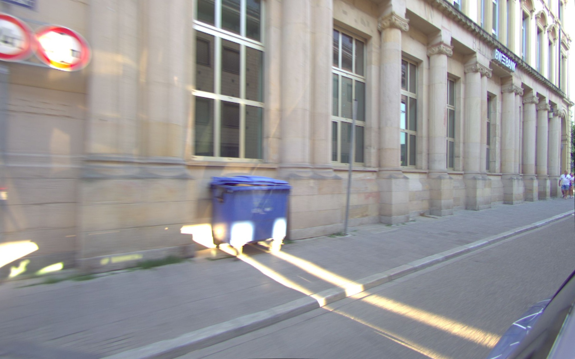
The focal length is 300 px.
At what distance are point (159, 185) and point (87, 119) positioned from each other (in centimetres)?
143

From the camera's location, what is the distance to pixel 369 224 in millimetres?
8125

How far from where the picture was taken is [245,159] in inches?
257

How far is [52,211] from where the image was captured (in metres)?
4.27

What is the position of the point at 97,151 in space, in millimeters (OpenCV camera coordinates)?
(-2708, -347, 4327)

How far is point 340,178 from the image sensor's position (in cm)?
719

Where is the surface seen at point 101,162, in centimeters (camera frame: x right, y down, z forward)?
(-263, -19, 429)

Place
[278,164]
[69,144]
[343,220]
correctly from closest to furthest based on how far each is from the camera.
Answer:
[69,144], [278,164], [343,220]

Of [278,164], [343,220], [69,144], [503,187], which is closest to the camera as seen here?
[69,144]

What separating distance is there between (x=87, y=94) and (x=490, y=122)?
57.1 feet

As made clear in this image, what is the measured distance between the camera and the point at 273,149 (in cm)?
674

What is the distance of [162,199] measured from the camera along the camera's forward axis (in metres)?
4.69

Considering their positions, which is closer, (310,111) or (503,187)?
(310,111)

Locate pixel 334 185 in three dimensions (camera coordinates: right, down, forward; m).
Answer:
(1.20, 0.20, 7.05)

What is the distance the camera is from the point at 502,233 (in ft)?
25.2

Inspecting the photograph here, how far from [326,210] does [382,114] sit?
382cm

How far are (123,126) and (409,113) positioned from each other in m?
9.25

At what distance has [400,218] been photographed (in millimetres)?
8678

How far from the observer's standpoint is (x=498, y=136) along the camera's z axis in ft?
49.1

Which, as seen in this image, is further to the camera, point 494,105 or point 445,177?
point 494,105

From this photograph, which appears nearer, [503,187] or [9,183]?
[9,183]

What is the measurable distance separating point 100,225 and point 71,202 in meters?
0.65

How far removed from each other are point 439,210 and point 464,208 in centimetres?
260
